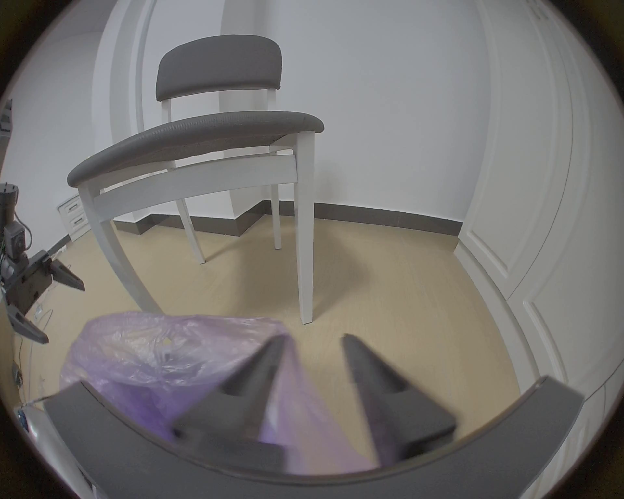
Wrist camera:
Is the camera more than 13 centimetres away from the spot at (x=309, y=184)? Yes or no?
Yes
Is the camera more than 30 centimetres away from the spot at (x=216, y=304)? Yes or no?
Yes
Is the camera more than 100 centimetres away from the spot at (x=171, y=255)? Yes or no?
No
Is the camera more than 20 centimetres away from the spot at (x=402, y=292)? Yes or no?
Yes
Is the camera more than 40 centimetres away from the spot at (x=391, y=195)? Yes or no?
Yes
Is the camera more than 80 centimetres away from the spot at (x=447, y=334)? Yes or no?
No
